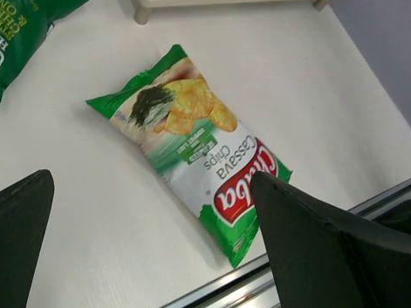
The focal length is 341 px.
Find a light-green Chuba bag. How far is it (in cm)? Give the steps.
Location: (201, 158)
Edge pixels: (165, 181), (236, 118)
Span in pixels = √((236 − 165)² + (181 − 118)²) = 95 px
Actual span ≈ 13.0 cm
Distance = focal length × actual span ÷ span in pixels = 341 × 13.0 ÷ 95 = 46.7 cm
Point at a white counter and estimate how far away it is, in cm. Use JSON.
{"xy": [70, 184], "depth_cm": 43.2}
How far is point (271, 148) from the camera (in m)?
0.573
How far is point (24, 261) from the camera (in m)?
0.115
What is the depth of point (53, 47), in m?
0.506
